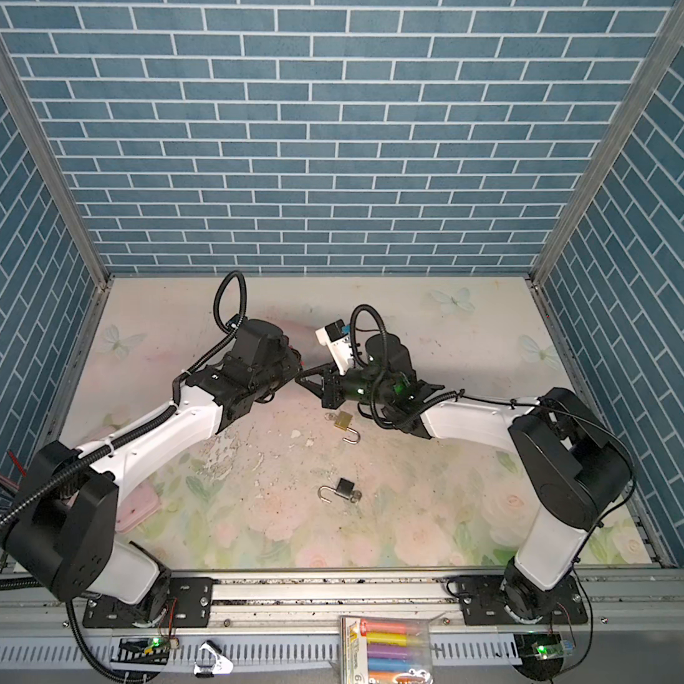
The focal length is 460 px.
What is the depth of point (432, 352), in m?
1.083
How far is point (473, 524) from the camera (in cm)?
83.9
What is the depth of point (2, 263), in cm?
85.8
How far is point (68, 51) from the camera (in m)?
0.842
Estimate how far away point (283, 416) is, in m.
0.977
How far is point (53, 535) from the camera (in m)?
0.440
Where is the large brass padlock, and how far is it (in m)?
(343, 420), 0.961 m
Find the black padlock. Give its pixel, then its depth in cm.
(346, 489), 86.8 cm
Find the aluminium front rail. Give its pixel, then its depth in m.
(678, 601), 0.773 m
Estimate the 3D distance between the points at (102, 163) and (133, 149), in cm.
8.2
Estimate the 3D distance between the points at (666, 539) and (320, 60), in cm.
110.0
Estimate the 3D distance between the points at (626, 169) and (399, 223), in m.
0.476
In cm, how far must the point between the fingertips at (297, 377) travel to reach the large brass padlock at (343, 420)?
16.6
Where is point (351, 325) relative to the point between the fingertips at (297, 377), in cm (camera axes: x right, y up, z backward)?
9.2, 10.0, 9.0
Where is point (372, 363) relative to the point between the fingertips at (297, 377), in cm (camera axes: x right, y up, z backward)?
12.2, 4.0, 13.4
